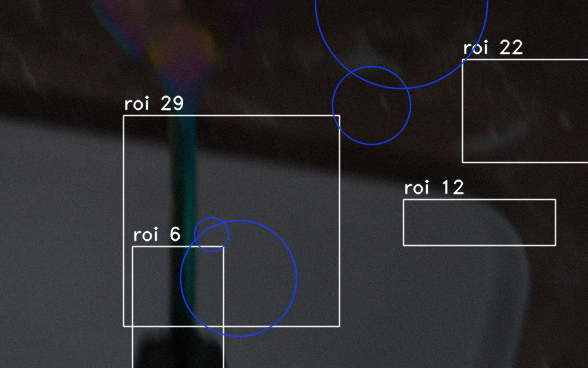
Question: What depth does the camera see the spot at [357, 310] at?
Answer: 8.9 inches

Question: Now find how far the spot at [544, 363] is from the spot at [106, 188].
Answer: 7.8 inches

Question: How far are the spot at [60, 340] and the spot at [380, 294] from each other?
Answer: 5.1 inches

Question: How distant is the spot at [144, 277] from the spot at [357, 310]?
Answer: 3.5 inches

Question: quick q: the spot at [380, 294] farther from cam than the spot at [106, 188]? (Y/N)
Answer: Y

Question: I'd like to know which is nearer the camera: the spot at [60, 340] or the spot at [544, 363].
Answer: the spot at [60, 340]

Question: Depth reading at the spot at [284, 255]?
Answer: 8.3 inches

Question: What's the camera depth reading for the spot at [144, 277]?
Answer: 7.8 inches

